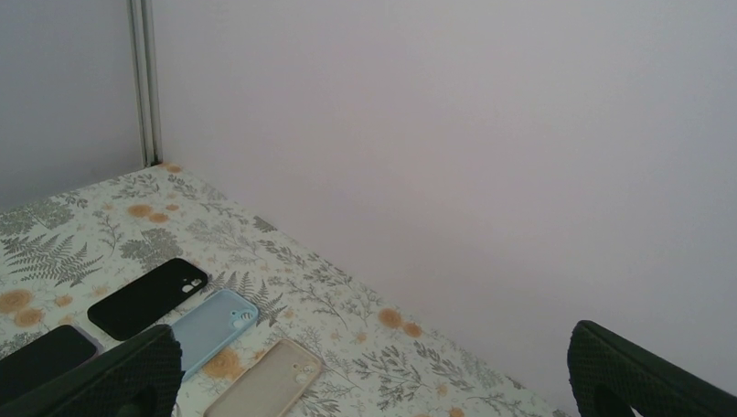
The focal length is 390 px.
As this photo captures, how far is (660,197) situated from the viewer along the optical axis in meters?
0.404

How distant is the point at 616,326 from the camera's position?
480 millimetres

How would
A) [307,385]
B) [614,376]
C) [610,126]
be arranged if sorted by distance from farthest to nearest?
[307,385] > [610,126] > [614,376]

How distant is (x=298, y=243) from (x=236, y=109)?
269 millimetres

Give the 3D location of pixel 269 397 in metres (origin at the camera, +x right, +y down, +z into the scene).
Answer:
(-0.124, 0.235, 0.487)

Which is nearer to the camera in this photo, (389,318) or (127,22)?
(389,318)

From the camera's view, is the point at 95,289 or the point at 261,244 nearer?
the point at 95,289

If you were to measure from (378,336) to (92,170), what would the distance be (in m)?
0.670

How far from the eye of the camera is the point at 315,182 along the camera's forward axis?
665mm

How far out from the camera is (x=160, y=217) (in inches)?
28.31

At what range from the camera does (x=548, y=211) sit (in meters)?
0.473

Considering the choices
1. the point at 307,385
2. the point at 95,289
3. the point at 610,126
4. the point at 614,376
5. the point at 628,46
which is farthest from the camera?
the point at 95,289

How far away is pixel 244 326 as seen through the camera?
0.561 metres

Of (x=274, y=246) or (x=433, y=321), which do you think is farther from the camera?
(x=274, y=246)

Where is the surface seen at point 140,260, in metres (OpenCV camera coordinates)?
(-0.365, 0.083, 0.625)

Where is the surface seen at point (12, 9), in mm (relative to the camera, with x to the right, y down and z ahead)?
(-534, -298, 589)

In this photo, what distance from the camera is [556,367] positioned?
1.800ft

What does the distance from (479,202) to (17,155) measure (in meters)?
0.778

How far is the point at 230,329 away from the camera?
55.6cm

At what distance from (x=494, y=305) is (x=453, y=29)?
0.375 meters

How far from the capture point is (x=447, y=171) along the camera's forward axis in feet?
1.726

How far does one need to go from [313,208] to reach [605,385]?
63.2 centimetres

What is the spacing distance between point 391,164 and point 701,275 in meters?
0.382
